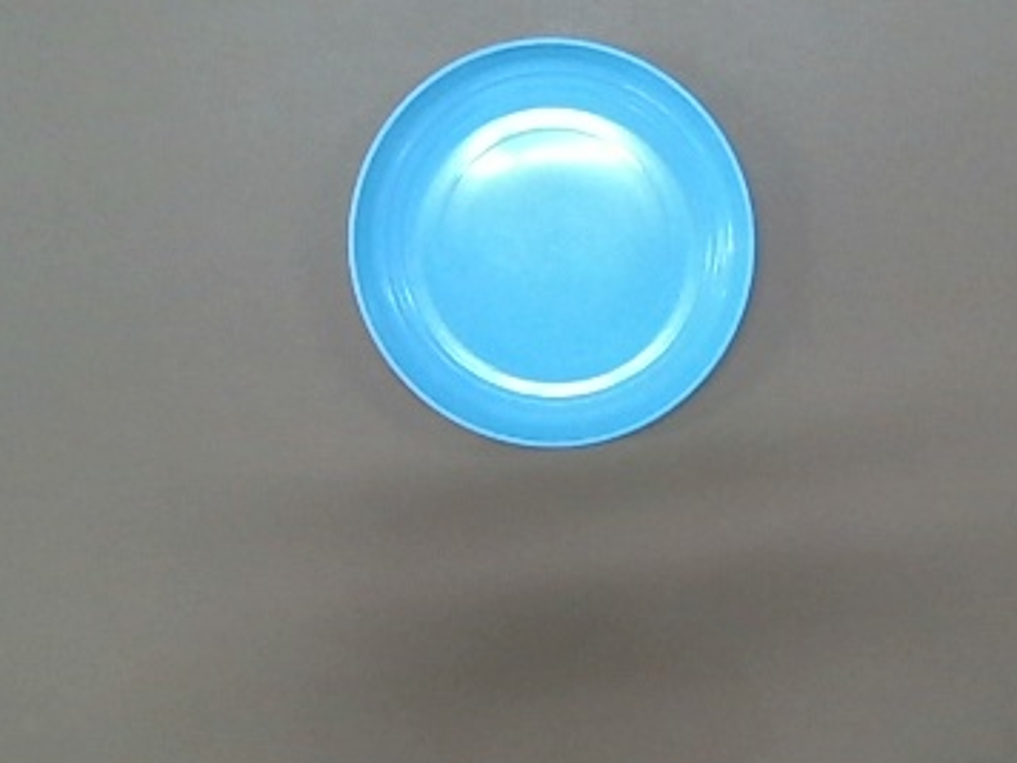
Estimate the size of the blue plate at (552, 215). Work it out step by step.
Real size ≈ 19.6 cm
Edges: (551, 41), (551, 444)
Apparent size = 444 - 41 = 403 px
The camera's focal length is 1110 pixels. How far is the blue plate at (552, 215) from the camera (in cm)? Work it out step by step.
Depth = focal length * real size / apparent size = 1110 * 19.6 / 403 = 54.0 cm
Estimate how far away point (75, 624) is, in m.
0.59
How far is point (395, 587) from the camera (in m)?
0.59
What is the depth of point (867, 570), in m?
0.59
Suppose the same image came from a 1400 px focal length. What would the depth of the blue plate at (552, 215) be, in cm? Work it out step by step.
Depth = focal length * real size / apparent size = 1400 * 19.6 / 403 = 68.1 cm
